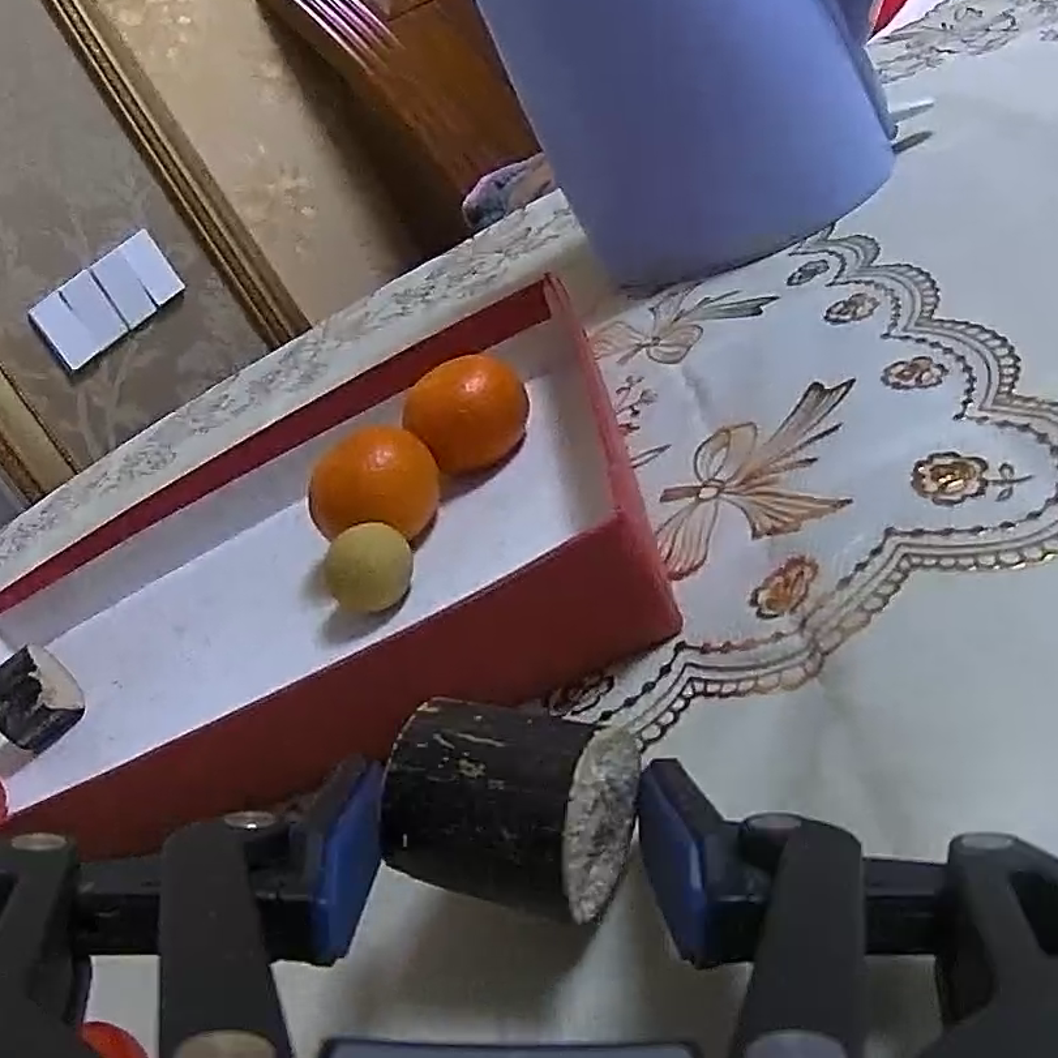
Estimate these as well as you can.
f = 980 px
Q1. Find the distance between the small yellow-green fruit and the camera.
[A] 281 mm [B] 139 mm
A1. [A]

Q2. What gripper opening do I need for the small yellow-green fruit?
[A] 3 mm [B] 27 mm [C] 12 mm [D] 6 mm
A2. [B]

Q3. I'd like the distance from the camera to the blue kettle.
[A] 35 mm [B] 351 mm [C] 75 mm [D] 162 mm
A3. [B]

